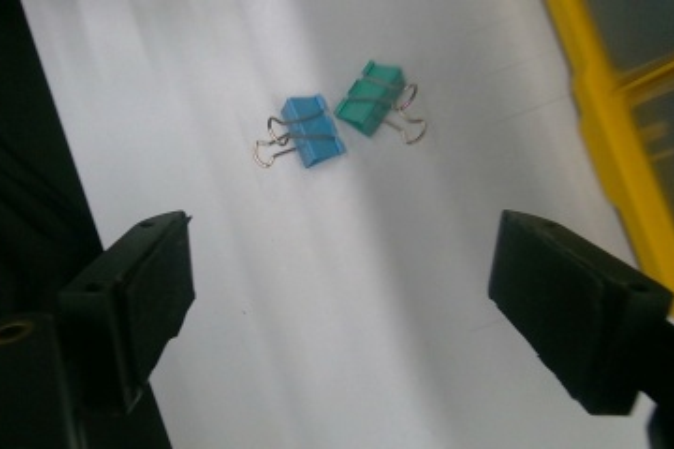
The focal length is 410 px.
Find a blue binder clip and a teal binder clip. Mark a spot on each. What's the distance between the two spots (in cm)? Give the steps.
Blue binder clip: pixel (307, 120), depth ≈ 26.0 cm
Teal binder clip: pixel (377, 90), depth ≈ 25.2 cm
Offset in the image plane ≈ 4.6 cm
Depth offset = 26.0 - 25.2 = 0.8 cm
Straight-line distance = √(offset in the image plane² + depth offset²) = √(4.6² + 0.8²) = 4.7 cm
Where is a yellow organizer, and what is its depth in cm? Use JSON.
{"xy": [605, 88], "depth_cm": 23.6}
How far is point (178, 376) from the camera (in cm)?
27.1
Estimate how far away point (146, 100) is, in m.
0.28
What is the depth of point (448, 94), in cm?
26.7
